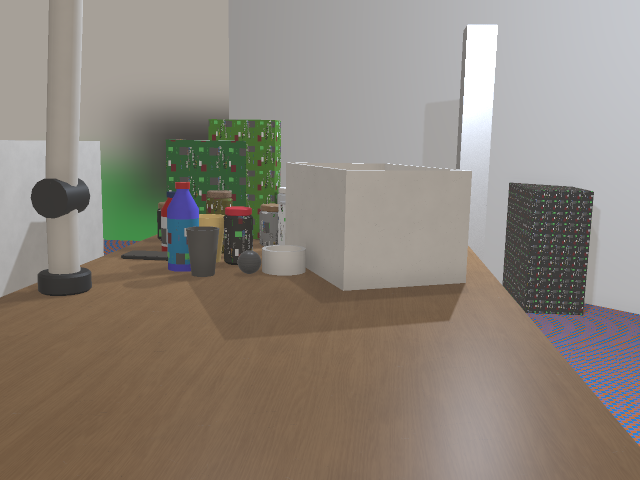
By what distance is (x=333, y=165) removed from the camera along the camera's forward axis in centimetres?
149.4

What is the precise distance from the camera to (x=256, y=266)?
1.25 metres

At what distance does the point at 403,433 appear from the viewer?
1.911 feet

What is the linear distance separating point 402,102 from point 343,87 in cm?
69.8

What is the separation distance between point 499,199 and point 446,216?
11.411 ft

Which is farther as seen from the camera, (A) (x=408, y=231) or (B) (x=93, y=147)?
(B) (x=93, y=147)

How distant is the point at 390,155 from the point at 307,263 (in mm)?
3990

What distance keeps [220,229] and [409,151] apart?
386.7cm

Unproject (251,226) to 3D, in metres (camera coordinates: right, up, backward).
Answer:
(-0.150, 0.029, -1.359)

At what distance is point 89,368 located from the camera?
73.1cm

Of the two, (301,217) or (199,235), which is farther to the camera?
(301,217)

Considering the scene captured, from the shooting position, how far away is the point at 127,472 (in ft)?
1.66

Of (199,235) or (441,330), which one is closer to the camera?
(441,330)

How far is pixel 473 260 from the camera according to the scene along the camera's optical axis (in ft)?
4.82

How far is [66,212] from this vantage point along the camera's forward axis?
1052mm

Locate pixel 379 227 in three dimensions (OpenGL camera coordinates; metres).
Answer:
(0.110, 0.023, -1.147)

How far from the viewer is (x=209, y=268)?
123.4 cm
